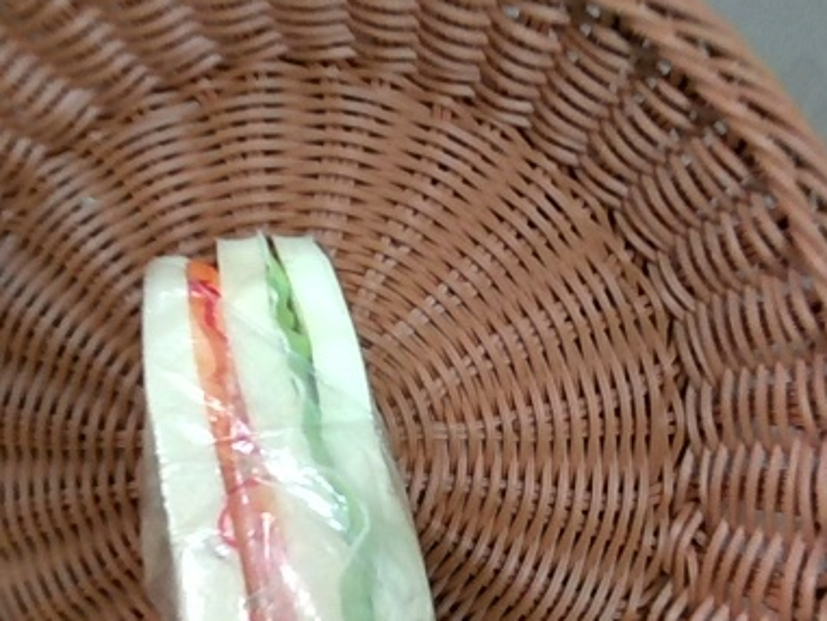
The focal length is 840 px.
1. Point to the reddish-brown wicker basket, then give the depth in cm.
[654, 250], 23 cm
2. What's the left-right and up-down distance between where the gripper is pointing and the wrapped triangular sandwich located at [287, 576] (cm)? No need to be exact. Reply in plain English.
In the plane normal to the approach direction, the tool must move to align with the wrapped triangular sandwich located at [287, 576] by 0 cm right and 1 cm up.
